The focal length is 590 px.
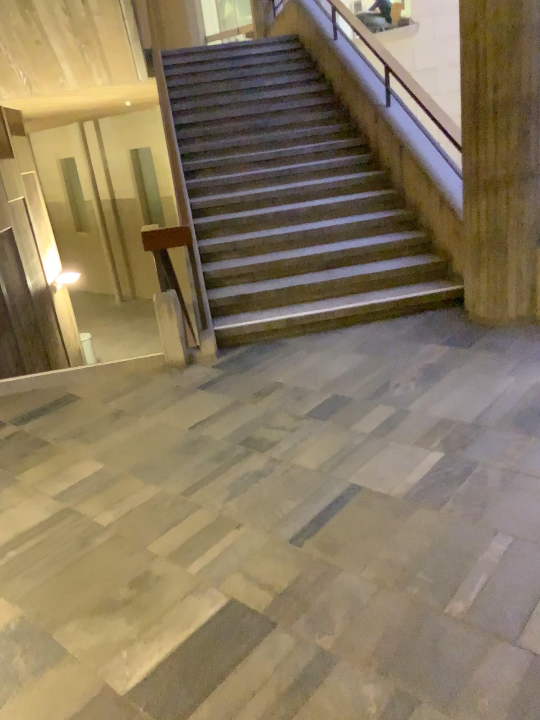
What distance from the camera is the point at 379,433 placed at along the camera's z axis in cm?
289

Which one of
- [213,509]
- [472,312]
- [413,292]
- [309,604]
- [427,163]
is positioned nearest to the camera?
[309,604]

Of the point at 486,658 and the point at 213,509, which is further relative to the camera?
the point at 213,509

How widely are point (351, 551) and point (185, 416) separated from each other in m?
1.50

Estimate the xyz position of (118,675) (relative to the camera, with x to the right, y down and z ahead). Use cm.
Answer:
(-44, 94, 173)

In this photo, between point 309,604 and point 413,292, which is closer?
point 309,604

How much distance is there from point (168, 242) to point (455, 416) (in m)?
2.17

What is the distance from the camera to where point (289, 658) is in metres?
1.71

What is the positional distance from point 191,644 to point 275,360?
7.89ft

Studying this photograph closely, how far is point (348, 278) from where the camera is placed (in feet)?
15.6

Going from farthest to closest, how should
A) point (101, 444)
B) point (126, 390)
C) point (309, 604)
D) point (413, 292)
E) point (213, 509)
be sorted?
point (413, 292) > point (126, 390) > point (101, 444) > point (213, 509) > point (309, 604)

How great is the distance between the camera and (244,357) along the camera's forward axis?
4168 mm

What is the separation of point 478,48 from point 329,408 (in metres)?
2.34

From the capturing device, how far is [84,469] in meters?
2.93

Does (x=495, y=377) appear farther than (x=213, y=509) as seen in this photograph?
Yes

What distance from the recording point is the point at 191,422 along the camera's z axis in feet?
10.7

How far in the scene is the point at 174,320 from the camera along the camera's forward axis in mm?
4137

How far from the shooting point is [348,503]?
239cm

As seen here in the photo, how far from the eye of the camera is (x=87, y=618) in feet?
6.44

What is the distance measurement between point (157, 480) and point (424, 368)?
1742 millimetres

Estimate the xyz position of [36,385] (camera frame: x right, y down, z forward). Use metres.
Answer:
(-1.64, 0.23, 4.18)

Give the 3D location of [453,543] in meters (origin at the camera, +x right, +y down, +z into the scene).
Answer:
(0.65, 0.67, 2.08)

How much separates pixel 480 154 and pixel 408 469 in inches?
87.2
